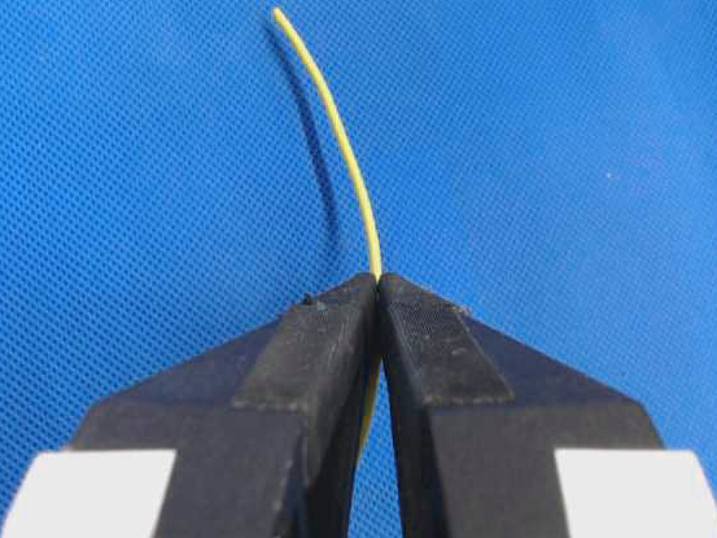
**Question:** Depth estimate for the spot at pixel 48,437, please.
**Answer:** 15.0 centimetres

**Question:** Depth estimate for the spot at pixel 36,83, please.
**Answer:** 16.2 centimetres

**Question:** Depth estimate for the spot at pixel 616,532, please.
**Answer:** 6.3 centimetres

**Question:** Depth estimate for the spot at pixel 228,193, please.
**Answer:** 16.7 centimetres

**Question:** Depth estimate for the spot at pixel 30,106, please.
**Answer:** 16.1 centimetres

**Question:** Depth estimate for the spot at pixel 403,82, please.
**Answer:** 18.0 centimetres

